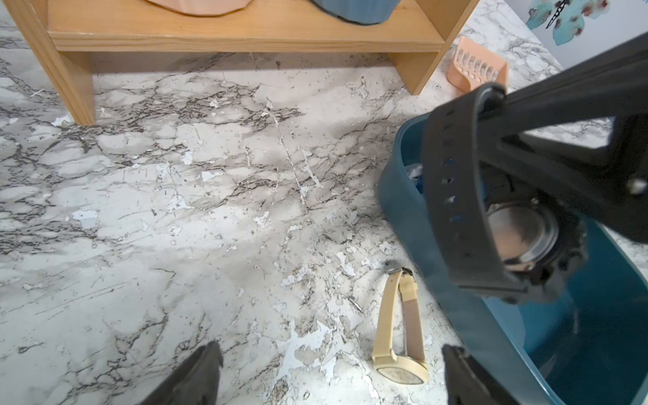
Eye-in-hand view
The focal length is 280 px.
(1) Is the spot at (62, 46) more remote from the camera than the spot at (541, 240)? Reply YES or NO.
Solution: YES
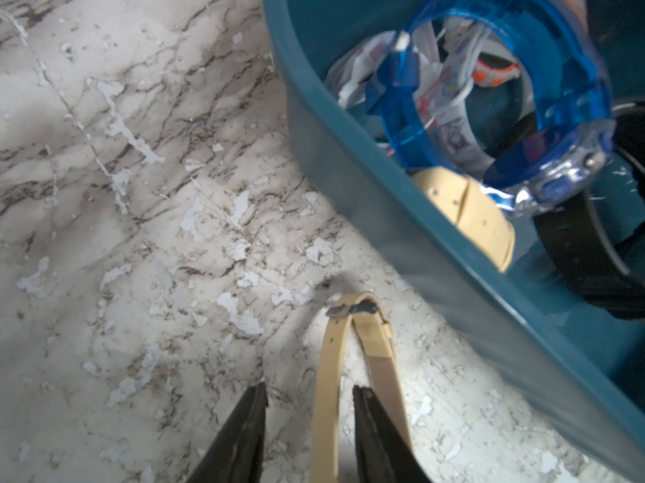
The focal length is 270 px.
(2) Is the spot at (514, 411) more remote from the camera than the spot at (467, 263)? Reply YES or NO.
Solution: YES
